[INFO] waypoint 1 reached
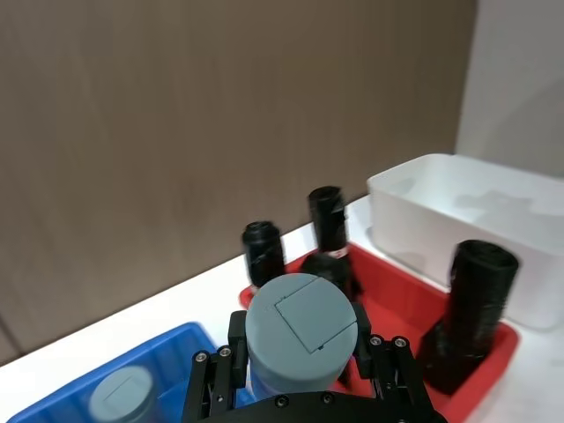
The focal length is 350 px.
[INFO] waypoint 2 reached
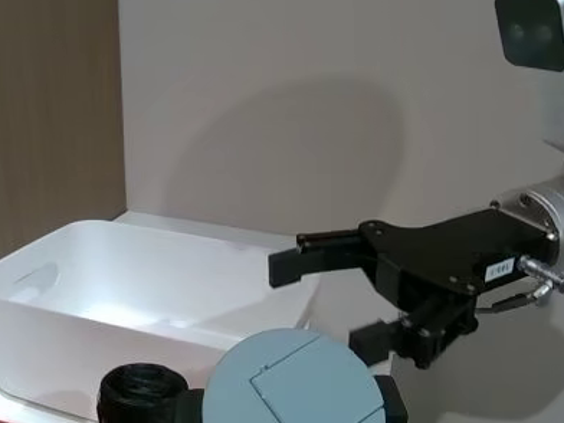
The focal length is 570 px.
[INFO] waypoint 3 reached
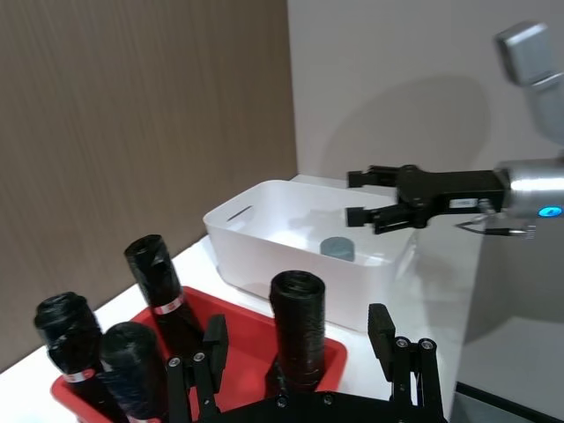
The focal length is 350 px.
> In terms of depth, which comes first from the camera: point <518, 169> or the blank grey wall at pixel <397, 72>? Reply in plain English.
Going with point <518, 169>.
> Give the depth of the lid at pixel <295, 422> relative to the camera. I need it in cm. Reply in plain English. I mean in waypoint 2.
15.0 cm.
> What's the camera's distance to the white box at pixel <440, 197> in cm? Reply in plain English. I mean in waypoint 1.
It's roughly 64.4 cm from the lens.
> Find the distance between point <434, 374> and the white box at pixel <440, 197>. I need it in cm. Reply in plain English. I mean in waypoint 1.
Straight line: 37.7 cm.
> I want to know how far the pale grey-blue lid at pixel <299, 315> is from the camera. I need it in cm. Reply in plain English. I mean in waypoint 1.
It's roughly 15.6 cm from the lens.
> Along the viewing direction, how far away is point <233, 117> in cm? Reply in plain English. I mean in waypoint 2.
The camera is 88.4 cm from point <233, 117>.
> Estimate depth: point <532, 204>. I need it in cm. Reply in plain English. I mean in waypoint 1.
The depth is 53.2 cm.
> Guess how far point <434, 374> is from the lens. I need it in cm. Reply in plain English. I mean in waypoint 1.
Its depth is about 34.7 cm.
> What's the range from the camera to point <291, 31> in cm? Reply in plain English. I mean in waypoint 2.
I'd estimate 82.2 cm.
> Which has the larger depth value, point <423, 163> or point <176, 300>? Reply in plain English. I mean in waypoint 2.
Point <423, 163>, I'd say.
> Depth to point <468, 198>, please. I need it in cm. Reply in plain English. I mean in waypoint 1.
60.8 cm or so.
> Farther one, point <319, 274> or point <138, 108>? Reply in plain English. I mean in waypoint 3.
Point <138, 108> lies farther out.
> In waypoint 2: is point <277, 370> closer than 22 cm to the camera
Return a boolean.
true
